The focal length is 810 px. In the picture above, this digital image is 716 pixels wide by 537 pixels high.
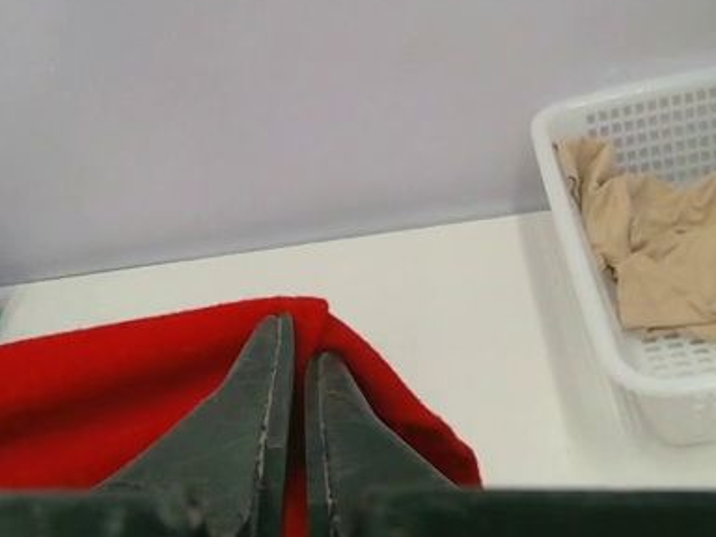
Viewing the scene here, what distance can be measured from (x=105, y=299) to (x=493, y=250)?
409 millimetres

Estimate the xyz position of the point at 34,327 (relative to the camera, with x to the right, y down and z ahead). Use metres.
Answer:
(-0.346, 0.063, 0.844)

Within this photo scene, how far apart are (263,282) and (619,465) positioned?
1.271ft

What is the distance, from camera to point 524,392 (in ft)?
2.034

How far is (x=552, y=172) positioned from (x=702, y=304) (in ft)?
0.498

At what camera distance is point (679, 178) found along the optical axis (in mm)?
745

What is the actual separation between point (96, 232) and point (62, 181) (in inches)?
2.79

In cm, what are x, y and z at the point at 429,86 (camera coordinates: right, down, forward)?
(6.5, -16.7, 74.8)

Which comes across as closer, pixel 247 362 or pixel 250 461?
pixel 250 461

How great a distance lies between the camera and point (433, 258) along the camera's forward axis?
2.527ft

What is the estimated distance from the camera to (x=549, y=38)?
2.329 feet

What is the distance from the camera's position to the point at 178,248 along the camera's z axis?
899 mm

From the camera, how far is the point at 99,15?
0.728 m

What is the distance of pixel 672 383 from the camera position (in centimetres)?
46.7

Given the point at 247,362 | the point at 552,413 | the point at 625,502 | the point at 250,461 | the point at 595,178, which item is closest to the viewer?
the point at 625,502

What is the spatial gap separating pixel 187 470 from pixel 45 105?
78.8 cm

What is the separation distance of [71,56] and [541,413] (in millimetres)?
536

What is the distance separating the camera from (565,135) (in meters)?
0.728

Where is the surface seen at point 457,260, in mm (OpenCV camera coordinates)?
(92, -8, 759)

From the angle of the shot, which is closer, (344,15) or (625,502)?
(625,502)

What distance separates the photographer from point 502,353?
65.7 cm

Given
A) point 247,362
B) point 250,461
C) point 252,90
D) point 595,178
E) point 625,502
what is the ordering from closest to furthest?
point 625,502 < point 250,461 < point 247,362 < point 595,178 < point 252,90

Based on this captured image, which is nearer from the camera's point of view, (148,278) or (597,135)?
(597,135)
